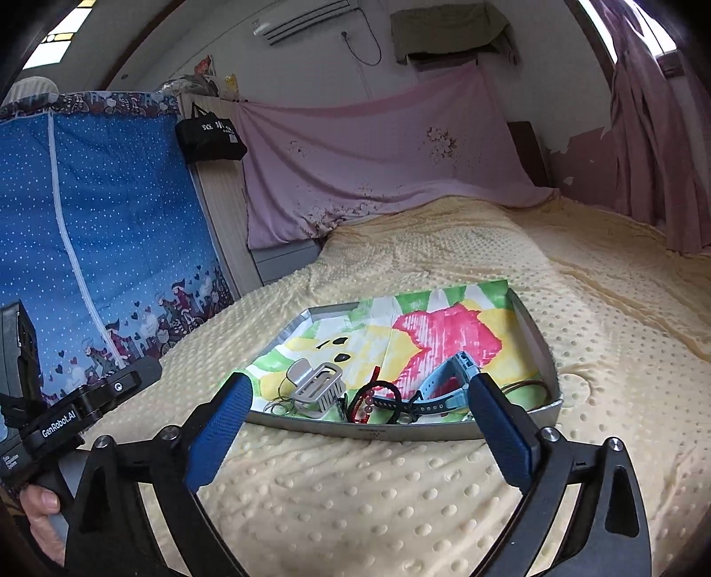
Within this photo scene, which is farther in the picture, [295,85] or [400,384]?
[295,85]

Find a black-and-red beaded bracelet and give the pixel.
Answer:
(371, 400)

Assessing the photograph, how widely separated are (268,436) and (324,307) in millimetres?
261

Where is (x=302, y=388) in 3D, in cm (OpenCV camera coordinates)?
(-5.8, 9.4, 27.6)

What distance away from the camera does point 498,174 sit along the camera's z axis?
1353 millimetres

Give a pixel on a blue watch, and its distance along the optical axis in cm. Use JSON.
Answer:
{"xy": [445, 384], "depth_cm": 27.0}

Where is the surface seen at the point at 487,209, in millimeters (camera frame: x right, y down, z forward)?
(567, -391, 1047)

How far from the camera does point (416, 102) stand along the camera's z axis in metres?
1.37

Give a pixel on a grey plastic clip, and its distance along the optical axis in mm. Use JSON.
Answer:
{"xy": [318, 387], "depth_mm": 272}

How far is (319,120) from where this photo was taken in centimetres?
151.7

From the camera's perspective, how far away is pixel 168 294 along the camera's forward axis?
3.001ft

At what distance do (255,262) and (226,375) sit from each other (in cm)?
130.7

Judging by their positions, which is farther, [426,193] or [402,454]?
[426,193]

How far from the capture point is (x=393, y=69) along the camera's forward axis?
1.31 meters

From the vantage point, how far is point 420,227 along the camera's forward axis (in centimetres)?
107.5

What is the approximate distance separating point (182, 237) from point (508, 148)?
6.021 feet

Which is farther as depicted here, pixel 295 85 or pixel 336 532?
pixel 295 85

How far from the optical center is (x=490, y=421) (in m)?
0.08

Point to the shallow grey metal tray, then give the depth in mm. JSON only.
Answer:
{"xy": [400, 429], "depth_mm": 203}

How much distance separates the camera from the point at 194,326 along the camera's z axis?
1.01 meters

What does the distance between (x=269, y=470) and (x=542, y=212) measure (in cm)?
136.7
